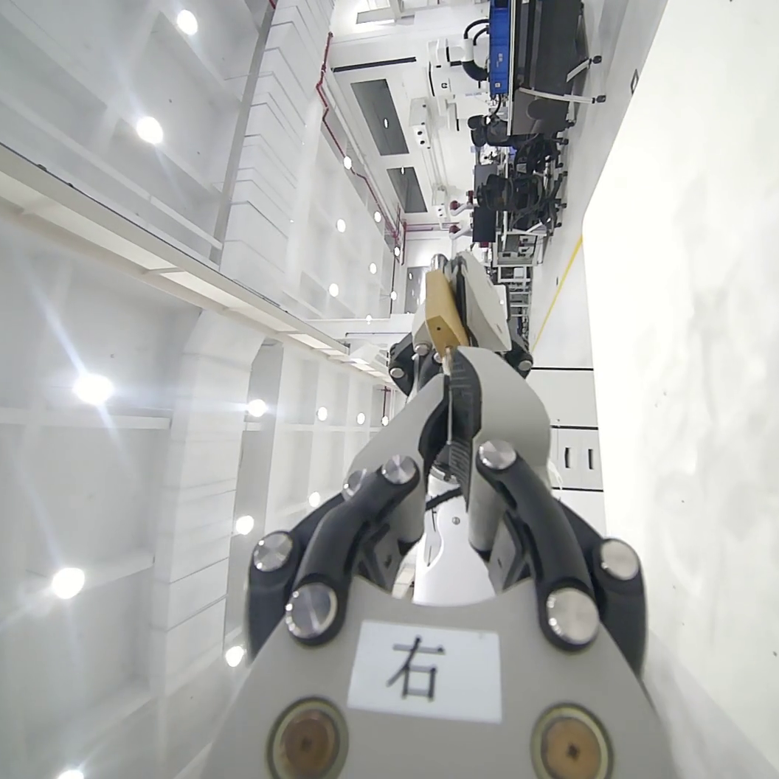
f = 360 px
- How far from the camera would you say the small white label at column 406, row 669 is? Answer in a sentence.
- The small white label at column 406, row 669 is at a depth of 2.3in.
